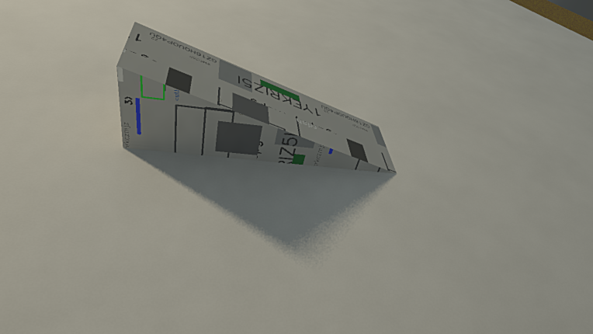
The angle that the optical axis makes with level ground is 39°.
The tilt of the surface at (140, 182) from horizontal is 0°.
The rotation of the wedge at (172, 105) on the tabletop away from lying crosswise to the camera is 5°.
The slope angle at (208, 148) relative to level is 90°.
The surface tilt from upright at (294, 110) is 73°.
